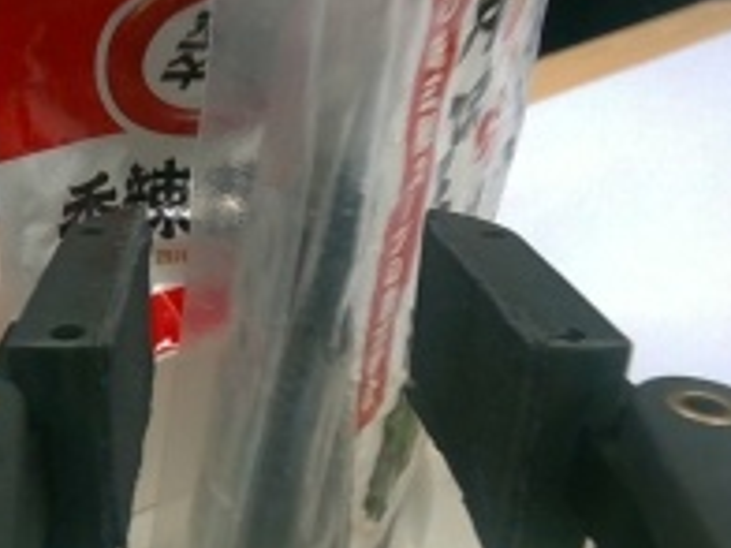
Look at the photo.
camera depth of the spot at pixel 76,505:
78 millimetres
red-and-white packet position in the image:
106,35
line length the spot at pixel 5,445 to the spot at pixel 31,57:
155 millimetres
